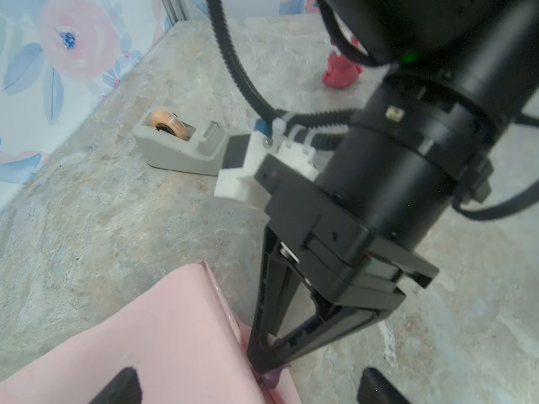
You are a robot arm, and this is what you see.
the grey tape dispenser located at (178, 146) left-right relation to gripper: left
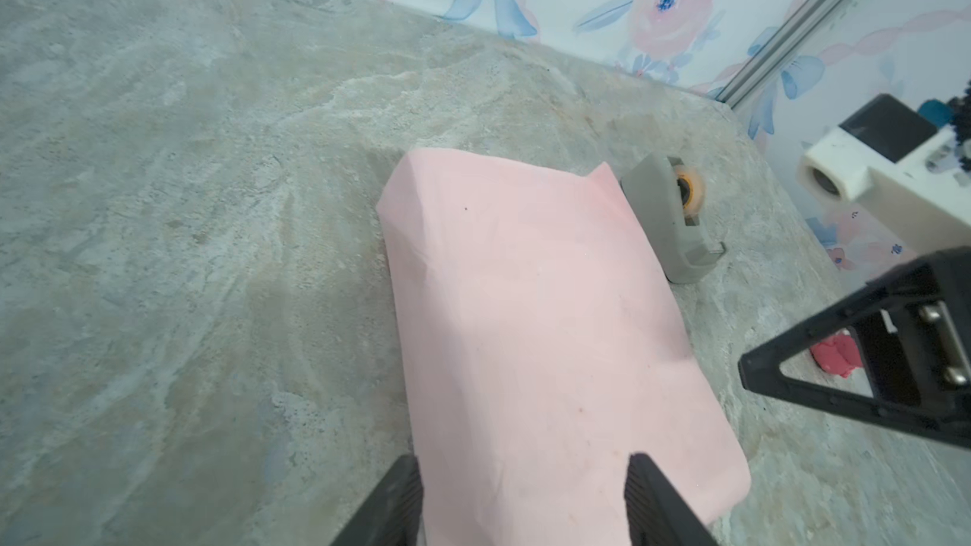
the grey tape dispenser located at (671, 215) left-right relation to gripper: right
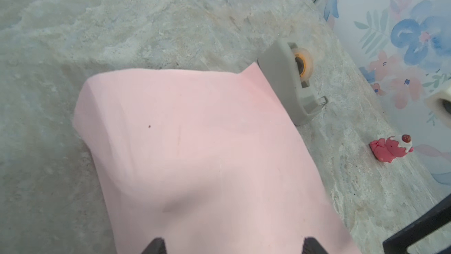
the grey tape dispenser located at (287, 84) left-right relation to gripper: right
